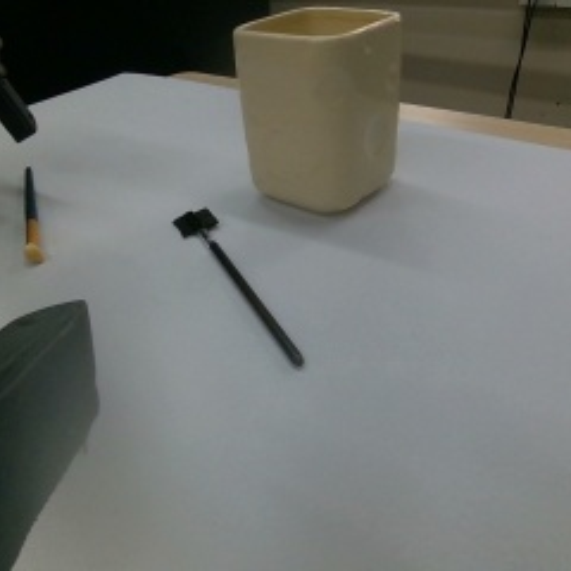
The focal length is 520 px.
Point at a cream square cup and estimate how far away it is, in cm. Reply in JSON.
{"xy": [317, 53], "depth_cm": 27.3}
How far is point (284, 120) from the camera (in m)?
0.31
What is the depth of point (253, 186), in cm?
38.2
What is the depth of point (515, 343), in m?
0.23
